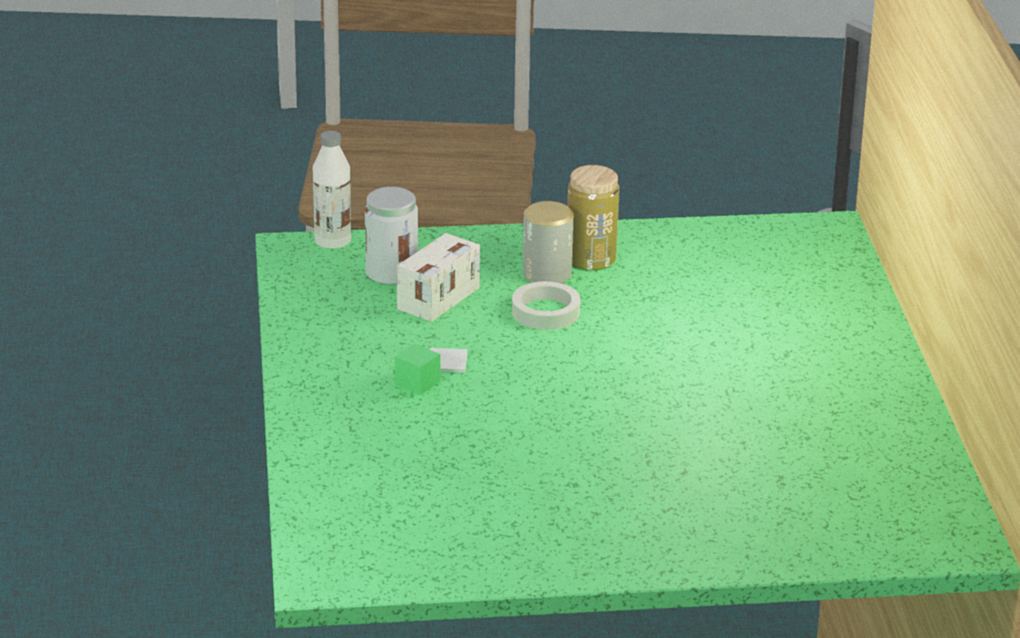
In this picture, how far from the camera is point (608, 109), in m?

6.59 m

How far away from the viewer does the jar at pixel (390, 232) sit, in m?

4.03 m

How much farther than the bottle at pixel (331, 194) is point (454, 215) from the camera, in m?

1.01 m

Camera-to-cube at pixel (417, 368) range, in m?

3.80 m

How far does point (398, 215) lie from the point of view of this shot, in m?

4.03 m

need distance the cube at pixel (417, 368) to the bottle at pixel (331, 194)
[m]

0.45 m

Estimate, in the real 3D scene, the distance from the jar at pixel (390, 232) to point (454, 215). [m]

1.11 m

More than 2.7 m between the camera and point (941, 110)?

yes

